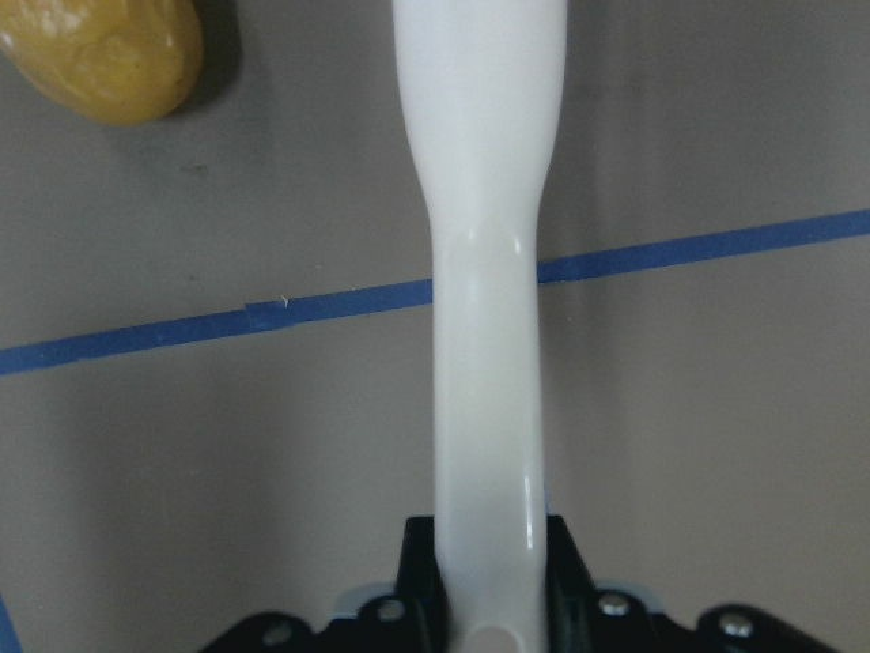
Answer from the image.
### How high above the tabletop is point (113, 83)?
about 1.5 inches

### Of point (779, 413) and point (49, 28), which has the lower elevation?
point (779, 413)

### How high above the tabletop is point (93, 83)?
about 1.5 inches

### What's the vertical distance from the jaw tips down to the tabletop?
about 3.9 inches

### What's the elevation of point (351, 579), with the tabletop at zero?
about 0.0 inches

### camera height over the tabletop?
about 9.4 inches

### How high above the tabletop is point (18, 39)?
about 1.7 inches

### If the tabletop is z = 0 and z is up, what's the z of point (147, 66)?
about 1.5 inches

